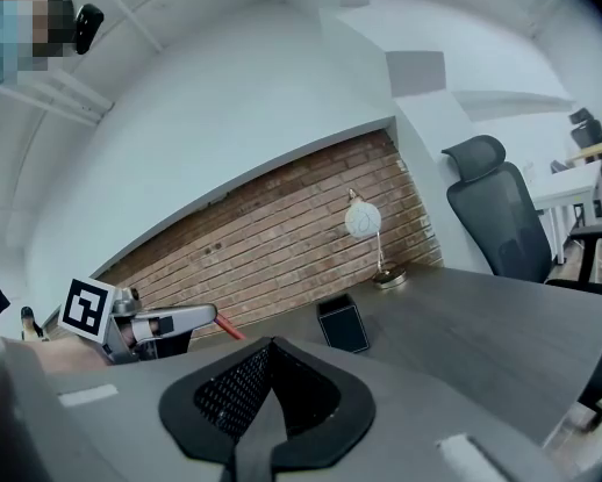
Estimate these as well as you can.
Question: ok so the pen holder and pixel (386, 223), which one is further away from the camera in this shot
Answer: pixel (386, 223)

